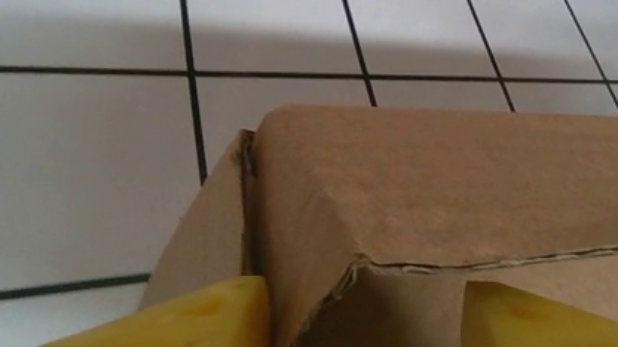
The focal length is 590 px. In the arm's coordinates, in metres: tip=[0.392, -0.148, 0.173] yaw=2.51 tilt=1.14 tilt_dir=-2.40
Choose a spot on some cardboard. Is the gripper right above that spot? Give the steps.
Cardboard: at (589, 206)
Spot straight below the gripper: (365, 308)
Offset right in the picture ≈ 0.043 m
Offset up in the picture ≈ 0.022 m
Picture right, in the arm's axes = (cos(yaw), sin(yaw)) = (cos(2.51), sin(2.51)) = (-0.807, 0.590)
Picture up, in the arm's axes = (-sin(yaw), cos(yaw)) = (-0.590, -0.807)
Move = offset right × picture right + offset up × picture up = 0.043 × (-0.807, 0.590) + 0.022 × (-0.590, -0.807) = (-0.048, 0.008) m
Goal = tip + move = (0.392, -0.148) + (-0.048, 0.008) = (0.344, -0.140) m
Length of the move = √((-0.048)² + 0.008²) = 0.049 m
Lined up (within 0.02 m)? 0.049 ≥ 0.02, so no
